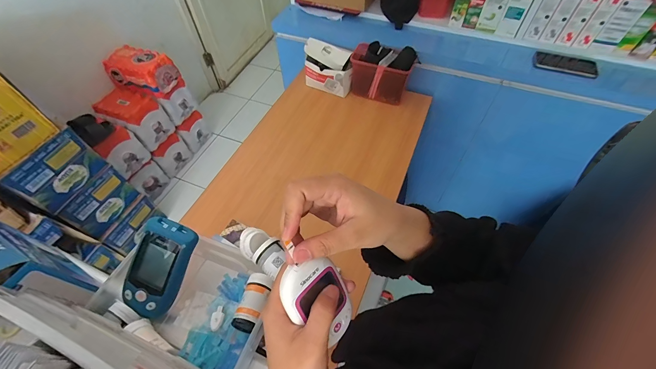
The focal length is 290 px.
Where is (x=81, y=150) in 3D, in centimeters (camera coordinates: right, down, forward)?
(-95.9, -13.3, 113.2)

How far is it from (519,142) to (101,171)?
5.593ft

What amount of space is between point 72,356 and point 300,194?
157 mm

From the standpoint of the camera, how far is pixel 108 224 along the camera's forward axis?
4.268ft

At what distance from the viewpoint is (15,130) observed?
0.957m

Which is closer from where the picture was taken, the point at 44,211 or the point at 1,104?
the point at 1,104

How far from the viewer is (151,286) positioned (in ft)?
1.058

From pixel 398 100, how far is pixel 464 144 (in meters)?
0.423

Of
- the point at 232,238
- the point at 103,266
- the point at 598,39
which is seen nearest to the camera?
the point at 232,238

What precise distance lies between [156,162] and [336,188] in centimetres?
166.7

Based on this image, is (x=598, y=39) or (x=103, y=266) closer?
(x=598, y=39)

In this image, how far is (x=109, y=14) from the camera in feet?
5.274

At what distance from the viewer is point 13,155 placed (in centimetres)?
96.4

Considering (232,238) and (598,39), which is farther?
(598,39)

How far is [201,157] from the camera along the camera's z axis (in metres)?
1.864

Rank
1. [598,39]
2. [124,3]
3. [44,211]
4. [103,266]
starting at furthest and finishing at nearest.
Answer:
[124,3]
[103,266]
[44,211]
[598,39]

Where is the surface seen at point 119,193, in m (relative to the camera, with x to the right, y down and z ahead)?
(-0.940, 0.040, 1.311)

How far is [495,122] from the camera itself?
107.5 centimetres

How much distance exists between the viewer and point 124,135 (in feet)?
4.581

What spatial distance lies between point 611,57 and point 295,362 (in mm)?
1267

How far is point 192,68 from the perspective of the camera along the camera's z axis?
6.627ft

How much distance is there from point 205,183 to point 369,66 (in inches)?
48.06

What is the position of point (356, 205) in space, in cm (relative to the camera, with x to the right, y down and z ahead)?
(2.3, 1.7, 23.6)
